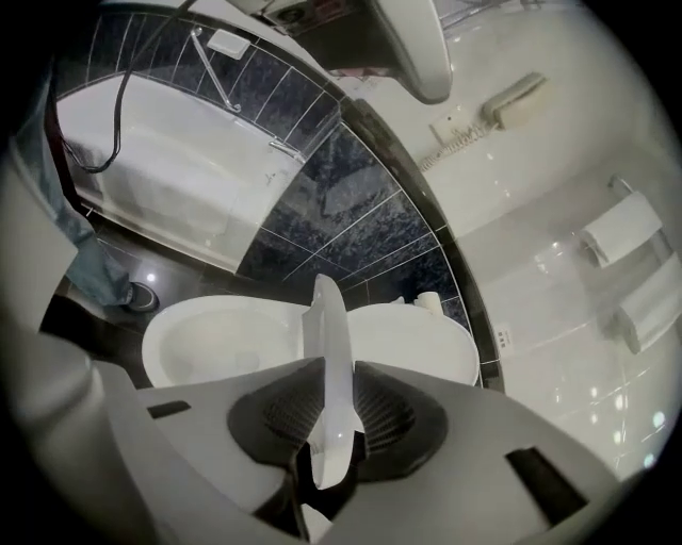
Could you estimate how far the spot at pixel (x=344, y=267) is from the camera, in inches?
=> 29.1 in
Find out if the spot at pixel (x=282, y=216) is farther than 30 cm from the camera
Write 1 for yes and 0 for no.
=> 1
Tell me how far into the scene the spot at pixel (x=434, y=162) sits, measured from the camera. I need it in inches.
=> 11.1 in
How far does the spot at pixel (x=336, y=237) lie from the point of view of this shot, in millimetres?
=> 565 mm
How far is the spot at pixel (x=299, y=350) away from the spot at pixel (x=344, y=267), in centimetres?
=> 41.1 cm
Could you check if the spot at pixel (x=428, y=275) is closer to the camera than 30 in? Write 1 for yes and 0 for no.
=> 1
